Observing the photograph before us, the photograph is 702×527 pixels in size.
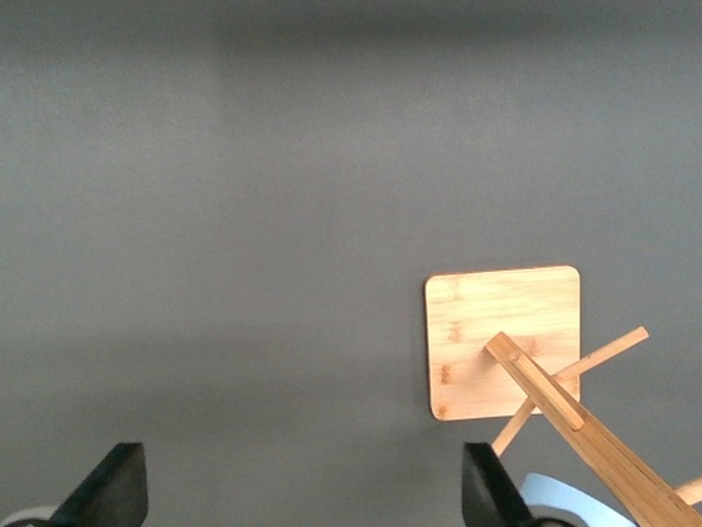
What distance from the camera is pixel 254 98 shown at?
54.3cm

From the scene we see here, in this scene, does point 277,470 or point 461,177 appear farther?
point 277,470

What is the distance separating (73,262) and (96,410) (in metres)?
0.167

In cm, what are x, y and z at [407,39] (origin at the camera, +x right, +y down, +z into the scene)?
(5.6, -22.2, 54.0)

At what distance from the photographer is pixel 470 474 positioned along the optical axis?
142 millimetres

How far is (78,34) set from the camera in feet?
1.734

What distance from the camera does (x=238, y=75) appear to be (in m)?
0.540

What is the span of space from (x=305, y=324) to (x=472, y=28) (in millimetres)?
345

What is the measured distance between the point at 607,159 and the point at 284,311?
1.215 feet

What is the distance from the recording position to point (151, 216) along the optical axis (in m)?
0.556

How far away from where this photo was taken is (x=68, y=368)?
576mm

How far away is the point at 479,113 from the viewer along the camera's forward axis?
55.3 cm

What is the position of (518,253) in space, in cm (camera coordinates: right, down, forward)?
(17.6, -1.1, 57.4)

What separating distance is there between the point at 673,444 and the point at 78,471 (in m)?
0.673

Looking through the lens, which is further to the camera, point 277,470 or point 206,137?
point 277,470

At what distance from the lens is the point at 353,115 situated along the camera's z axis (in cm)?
54.9
